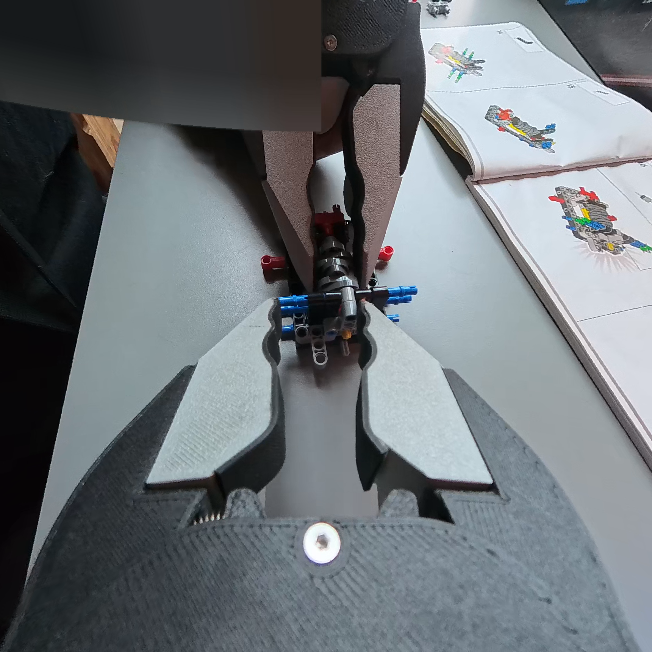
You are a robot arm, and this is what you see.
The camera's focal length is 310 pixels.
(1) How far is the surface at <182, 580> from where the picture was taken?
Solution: 4.4cm
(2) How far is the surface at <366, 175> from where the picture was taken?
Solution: 15.9cm
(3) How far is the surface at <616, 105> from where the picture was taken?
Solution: 29.4cm
